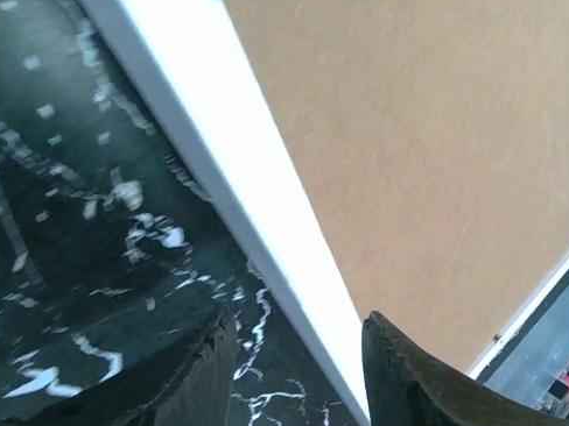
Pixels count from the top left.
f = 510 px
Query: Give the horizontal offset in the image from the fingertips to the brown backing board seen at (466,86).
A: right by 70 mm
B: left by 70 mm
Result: A
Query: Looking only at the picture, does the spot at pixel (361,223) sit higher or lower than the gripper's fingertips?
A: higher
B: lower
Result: A
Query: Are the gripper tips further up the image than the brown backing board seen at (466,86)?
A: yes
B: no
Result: B
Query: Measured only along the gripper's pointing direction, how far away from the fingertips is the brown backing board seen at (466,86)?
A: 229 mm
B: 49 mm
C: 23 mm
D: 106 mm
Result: D
